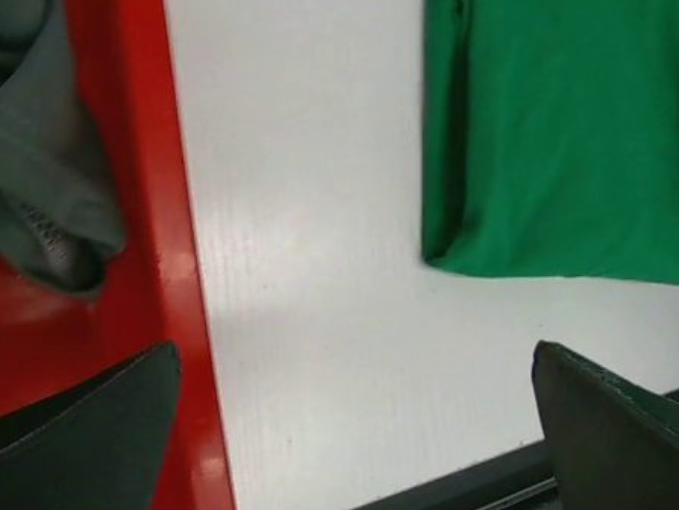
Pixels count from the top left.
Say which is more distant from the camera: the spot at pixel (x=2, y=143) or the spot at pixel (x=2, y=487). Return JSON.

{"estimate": "spot at pixel (x=2, y=143)"}

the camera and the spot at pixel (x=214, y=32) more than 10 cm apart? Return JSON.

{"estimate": true}

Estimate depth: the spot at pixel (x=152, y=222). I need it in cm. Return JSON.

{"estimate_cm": 16.5}

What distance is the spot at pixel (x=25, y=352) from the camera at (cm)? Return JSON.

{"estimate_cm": 21.3}

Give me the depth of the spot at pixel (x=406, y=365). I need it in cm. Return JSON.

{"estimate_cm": 30.2}

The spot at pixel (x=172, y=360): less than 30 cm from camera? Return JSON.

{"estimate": true}

